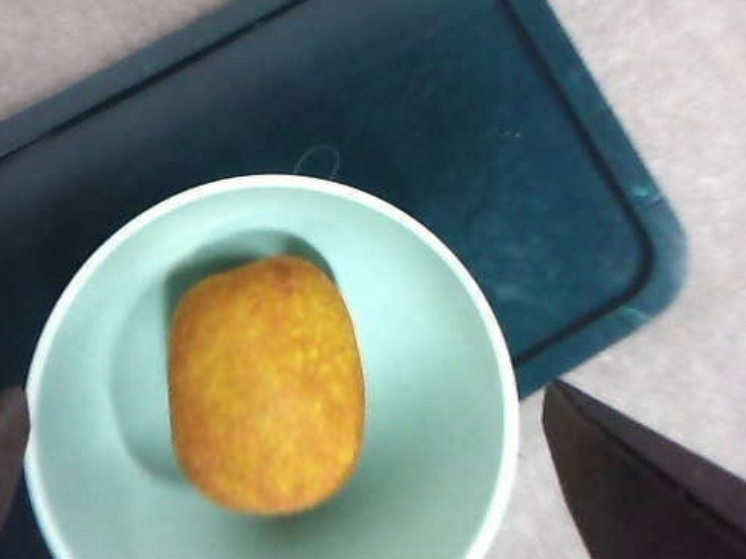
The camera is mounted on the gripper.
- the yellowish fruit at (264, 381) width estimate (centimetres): 5.6
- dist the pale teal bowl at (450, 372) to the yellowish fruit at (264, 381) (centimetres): 5.2
